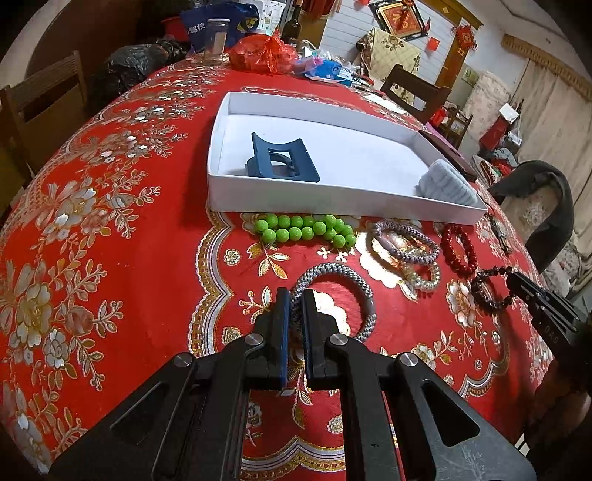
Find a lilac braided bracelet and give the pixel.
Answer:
(407, 240)

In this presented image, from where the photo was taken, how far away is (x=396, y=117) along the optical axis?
20.33 inches

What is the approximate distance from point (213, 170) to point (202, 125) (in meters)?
0.144

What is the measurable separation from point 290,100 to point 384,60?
112.89 inches

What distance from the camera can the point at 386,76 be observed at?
214.9 centimetres

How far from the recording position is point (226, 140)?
229mm

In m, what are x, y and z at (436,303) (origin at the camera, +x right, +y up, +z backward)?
(0.116, -0.049, -0.154)

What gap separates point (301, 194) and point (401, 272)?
0.324ft

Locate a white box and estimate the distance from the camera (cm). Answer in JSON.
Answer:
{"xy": [332, 201], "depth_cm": 17.1}

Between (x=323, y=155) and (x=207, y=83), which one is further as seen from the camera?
(x=207, y=83)

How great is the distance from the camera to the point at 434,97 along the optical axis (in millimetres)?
605

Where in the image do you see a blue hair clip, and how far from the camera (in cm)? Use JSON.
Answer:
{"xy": [281, 159], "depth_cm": 18.7}

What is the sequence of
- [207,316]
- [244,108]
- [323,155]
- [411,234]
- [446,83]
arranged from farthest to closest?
[446,83] > [244,108] > [323,155] > [411,234] > [207,316]

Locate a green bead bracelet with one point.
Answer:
[307, 227]

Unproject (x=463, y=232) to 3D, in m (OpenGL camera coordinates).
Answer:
(0.206, 0.012, -0.219)

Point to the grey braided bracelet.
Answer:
(348, 280)

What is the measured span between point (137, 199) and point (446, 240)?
292 millimetres

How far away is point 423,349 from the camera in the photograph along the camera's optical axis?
127mm

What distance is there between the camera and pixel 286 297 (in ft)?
0.370

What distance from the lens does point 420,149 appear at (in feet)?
1.130

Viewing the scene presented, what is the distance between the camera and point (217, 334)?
0.110 metres

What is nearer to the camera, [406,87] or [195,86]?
[195,86]
